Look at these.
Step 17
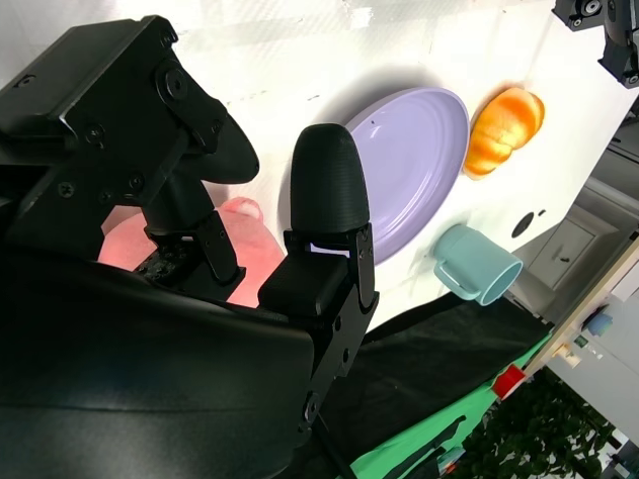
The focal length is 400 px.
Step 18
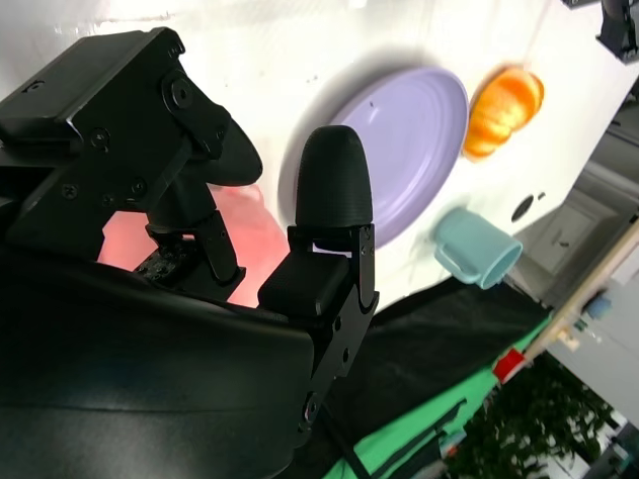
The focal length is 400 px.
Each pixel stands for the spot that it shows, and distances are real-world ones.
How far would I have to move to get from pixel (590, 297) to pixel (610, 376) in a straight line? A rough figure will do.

approx 56 cm

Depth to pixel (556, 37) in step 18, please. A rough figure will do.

Its depth is about 43 cm.

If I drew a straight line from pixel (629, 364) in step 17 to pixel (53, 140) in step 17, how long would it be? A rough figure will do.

Somewhere around 273 cm.

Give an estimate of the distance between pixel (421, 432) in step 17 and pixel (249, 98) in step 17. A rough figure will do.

approx 87 cm

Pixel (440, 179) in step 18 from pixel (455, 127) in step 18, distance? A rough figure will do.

Estimated: 6 cm.

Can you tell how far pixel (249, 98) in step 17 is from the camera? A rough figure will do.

Roughly 27 cm from the viewpoint.

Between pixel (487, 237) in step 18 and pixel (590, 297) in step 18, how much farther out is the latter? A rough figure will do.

158 cm behind.

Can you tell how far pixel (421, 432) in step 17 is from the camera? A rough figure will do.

Approximately 89 cm.

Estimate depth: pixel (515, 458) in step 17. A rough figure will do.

418 cm from the camera.

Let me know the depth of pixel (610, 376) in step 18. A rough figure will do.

Roughly 226 cm.

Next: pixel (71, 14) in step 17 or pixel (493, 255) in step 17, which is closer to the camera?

The nearer one is pixel (71, 14) in step 17.

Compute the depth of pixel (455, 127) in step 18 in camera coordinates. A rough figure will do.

I'd say 39 cm.

